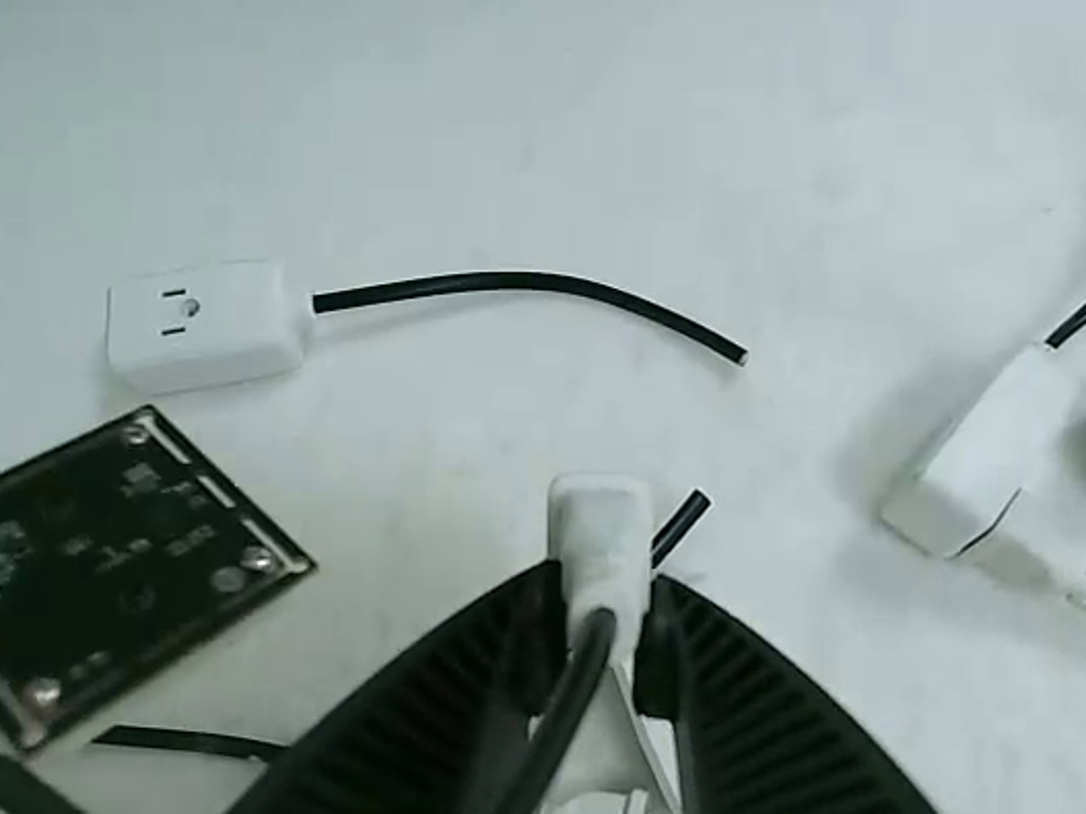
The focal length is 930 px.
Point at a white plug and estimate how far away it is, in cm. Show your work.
Pixel: (225, 322)
Edge pixels: (200, 269), (217, 383)
Span in pixels = sqrt((217 - 200)**2 + (383 - 269)**2) = 115 px
Actual span ~ 3.3 cm
Depth = focal length * actual span / span in pixels = 930 * 3.3 / 115 = 26.7 cm
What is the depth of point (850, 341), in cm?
27.2
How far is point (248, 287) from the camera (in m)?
0.267
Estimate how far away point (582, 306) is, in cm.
28.3
